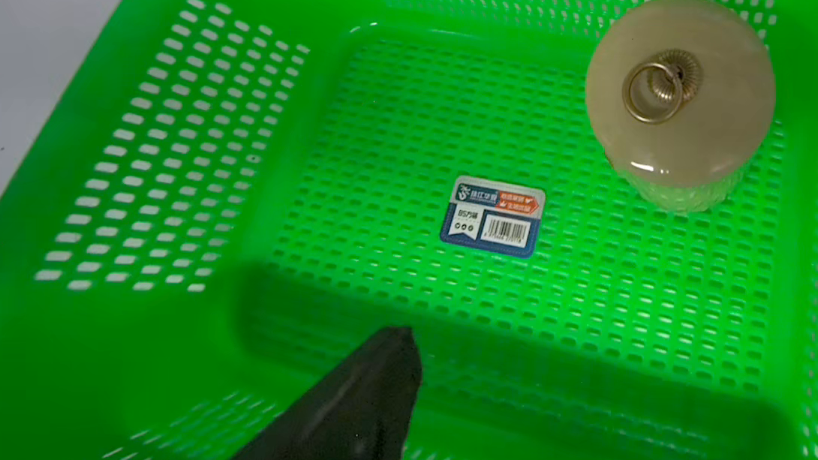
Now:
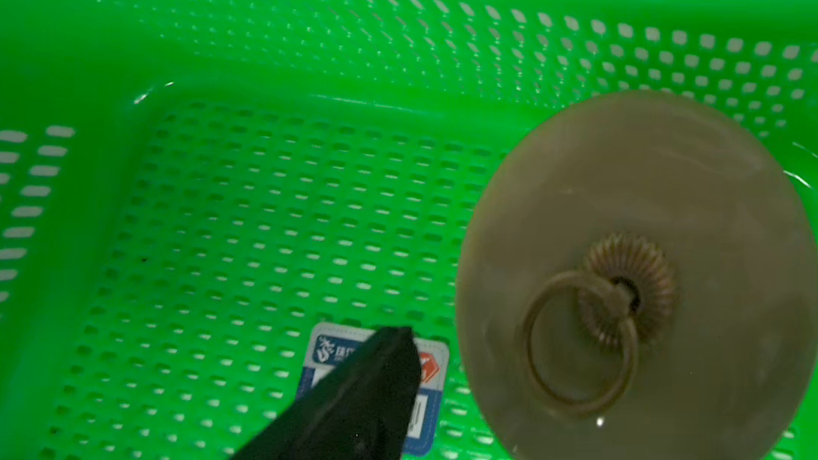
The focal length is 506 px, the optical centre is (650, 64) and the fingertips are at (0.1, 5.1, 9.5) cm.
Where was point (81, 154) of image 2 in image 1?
[309, 66]
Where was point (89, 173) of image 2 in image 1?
[312, 79]
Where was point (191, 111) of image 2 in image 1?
[376, 46]
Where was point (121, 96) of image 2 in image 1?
[336, 31]
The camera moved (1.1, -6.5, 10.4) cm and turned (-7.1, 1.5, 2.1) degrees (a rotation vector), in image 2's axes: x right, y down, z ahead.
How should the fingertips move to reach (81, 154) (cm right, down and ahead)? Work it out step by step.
Same point in image 1: (309, 66)
Lens distortion: small
Corrected for the turn = (309, 66) rotated by (7.1, -1.5, -2.1) degrees = (286, 16)
Parallax in x = 286 - 81 = 205 px
Pixels from centre = 286 - 650 = -364 px
Depth = (focal length * move right - pixels from centre * move ahead) / parallax = (506 * 1.1 - (-364) * 10.4) / 205 = (556.6 - (-3785.6)) / 205 = 4342.2 / 205 = 21.2 cm
Right of the camera ~ -23.9 cm
Down from the camera ~ 3.5 cm
From the fingertips = (right, down, depth) - fingertips = (-23.9, 3.5, 21.2) - (0.1, 5.1, 9.5) = (-24.0, -1.6, 11.7) cm
Is that point where the fingertips would close? no
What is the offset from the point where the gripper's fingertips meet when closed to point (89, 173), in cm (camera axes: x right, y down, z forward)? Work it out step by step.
Same point in image 1: (312, 79)
Lens distortion: small
Corrected for the turn = (312, 79) rotated by (7.1, -1.5, -2.1) degrees = (291, 29)
Parallax in x = 291 - 89 = 202 px
Pixels from centre = 291 - 650 = -359 px
Depth = (focal length * move right - pixels from centre * move ahead) / parallax = (506 * 1.1 - (-359) * 10.4) / 202 = (556.6 - (-3733.6)) / 202 = 4290.2 / 202 = 21.2 cm
Right of the camera ~ -23.6 cm
Down from the camera ~ 4.3 cm
From the fingertips = (right, down, depth) - fingertips = (-23.6, 4.3, 21.2) - (0.1, 5.1, 9.5) = (-23.7, -0.8, 11.7) cm
Is that point where the fingertips would close? no
